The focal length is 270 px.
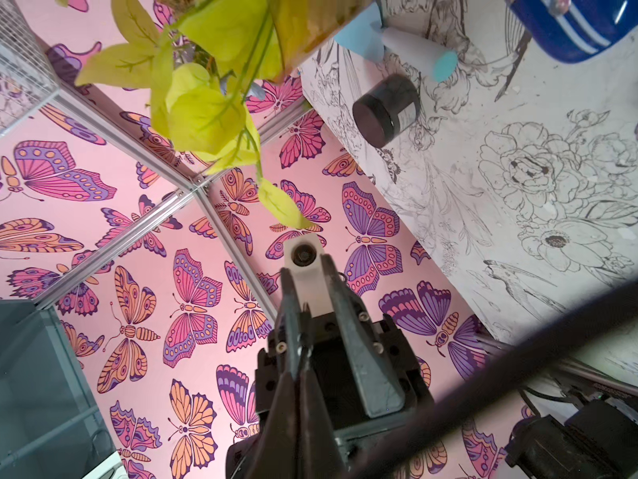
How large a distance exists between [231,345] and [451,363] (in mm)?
565

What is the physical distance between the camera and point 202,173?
75.1 cm

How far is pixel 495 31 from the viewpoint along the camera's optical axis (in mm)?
231

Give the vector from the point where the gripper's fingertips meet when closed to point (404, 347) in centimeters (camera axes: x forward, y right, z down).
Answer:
(8.9, 6.3, 1.8)

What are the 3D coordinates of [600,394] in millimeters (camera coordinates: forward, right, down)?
(401, 377, 195)

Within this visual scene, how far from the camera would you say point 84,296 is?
74.5 cm

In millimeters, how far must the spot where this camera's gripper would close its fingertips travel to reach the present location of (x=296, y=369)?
21

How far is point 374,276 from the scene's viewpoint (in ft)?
2.407

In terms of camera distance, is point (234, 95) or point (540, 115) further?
point (540, 115)

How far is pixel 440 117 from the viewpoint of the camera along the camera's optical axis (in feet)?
1.132

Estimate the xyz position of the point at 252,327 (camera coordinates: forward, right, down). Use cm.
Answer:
(72.4, -18.5, 22.2)

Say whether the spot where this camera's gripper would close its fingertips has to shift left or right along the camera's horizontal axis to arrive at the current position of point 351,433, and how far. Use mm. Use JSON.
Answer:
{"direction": "right", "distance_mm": 24}

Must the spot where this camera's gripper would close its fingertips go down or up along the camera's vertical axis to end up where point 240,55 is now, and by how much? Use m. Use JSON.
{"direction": "up", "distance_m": 0.166}

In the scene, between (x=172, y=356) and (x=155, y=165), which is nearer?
(x=155, y=165)

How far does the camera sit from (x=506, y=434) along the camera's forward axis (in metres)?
0.682

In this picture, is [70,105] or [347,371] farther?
[70,105]

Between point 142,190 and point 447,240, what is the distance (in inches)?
28.33

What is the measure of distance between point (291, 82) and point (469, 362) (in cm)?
80.0

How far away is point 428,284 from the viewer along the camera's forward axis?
0.727 meters

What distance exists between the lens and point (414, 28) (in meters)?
0.293

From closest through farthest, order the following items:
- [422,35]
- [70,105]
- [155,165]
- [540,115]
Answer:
[540,115]
[422,35]
[70,105]
[155,165]

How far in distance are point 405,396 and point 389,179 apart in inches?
19.02

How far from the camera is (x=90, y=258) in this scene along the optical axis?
2.380ft

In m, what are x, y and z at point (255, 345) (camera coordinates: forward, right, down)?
(0.718, -0.175, 0.266)

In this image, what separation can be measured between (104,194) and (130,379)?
48.1 centimetres

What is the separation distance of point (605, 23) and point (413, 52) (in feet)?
0.500

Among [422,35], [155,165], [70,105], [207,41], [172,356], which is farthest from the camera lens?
[172,356]
